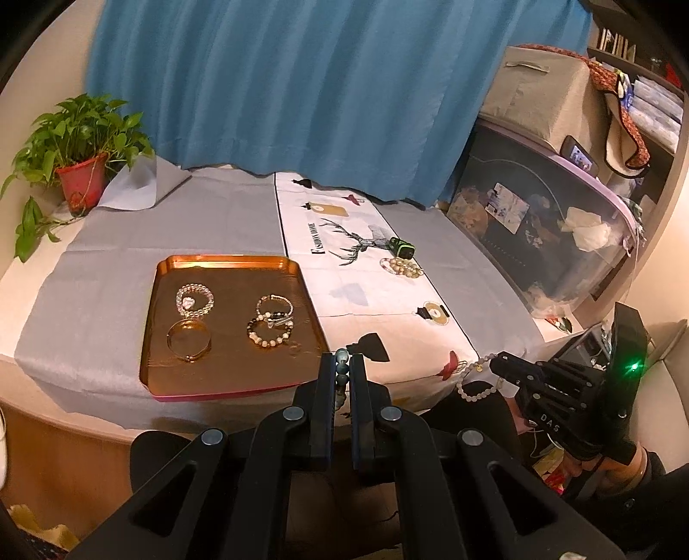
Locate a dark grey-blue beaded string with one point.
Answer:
(342, 356)

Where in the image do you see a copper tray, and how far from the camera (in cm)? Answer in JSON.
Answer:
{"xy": [224, 263], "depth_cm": 43.5}

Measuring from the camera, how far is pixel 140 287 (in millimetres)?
338

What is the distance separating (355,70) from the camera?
0.534 metres

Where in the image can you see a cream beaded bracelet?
[401, 267]

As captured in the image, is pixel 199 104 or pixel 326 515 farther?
pixel 326 515

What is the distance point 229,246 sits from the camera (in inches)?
18.81

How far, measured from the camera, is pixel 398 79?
578 mm

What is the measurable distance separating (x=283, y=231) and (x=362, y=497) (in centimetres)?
78.8

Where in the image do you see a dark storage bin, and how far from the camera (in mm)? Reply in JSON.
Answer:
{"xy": [551, 224], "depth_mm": 559}

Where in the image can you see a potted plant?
(80, 172)

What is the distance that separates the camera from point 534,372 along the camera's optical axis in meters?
0.195

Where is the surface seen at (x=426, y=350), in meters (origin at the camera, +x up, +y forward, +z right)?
(-0.099, 0.433, 0.145)

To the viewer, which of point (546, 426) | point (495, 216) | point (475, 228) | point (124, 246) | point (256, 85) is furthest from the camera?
point (475, 228)

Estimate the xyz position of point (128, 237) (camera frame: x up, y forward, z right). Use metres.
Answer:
(0.113, 0.404, -0.438)

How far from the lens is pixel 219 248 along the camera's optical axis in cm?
46.5

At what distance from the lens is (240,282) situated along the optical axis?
16.58 inches

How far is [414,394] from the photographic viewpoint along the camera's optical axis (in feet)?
1.452

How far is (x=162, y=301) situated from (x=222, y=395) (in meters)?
0.187

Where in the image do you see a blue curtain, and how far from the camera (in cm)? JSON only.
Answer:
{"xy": [302, 86], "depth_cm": 58.9}

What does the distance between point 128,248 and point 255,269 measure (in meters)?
0.273

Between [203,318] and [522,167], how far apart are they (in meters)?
0.904

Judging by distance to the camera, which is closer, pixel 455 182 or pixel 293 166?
pixel 293 166
